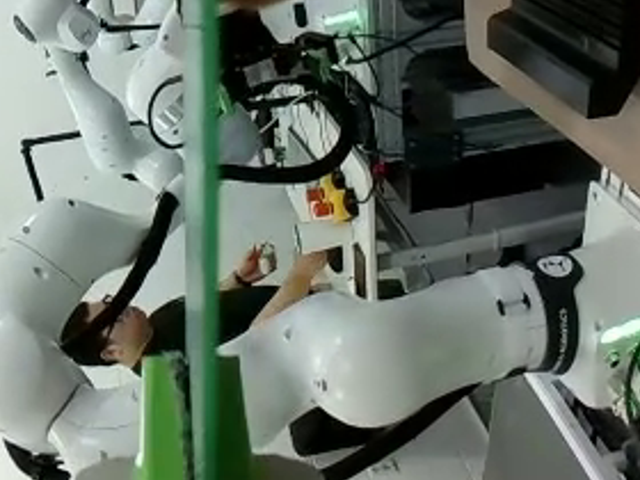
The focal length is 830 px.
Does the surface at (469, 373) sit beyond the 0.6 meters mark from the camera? yes
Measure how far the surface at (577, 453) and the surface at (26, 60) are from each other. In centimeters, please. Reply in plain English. The estimated distance from the surface at (26, 60) to the surface at (577, 453) is 474.2 centimeters.
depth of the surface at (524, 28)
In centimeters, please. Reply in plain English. The depth of the surface at (524, 28) is 67.0 centimeters.
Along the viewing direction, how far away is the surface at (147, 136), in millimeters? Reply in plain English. The estimated depth of the surface at (147, 136) from the camera is 1727 millimeters.
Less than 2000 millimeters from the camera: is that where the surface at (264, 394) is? yes
